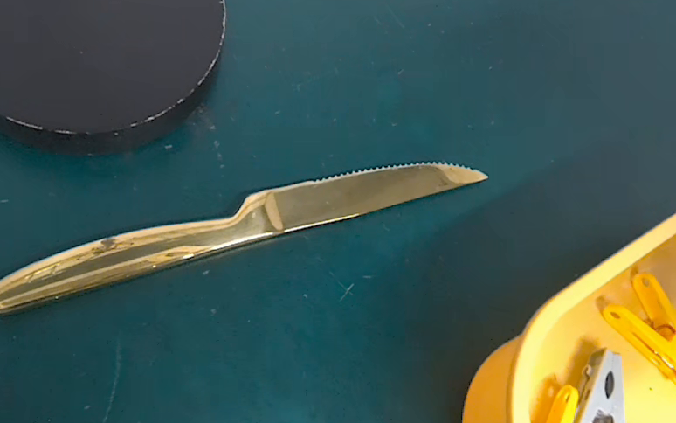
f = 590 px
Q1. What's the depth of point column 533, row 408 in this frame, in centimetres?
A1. Approximately 24.6 centimetres.

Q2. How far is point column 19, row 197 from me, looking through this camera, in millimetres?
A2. Estimated at 226 millimetres.

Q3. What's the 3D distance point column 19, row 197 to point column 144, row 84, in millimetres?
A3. Roughly 63 millimetres in a straight line.

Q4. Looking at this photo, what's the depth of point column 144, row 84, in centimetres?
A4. About 23.7 centimetres from the camera.

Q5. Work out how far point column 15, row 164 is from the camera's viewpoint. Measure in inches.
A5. It's about 9.1 inches away.

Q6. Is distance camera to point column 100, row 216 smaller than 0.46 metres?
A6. Yes

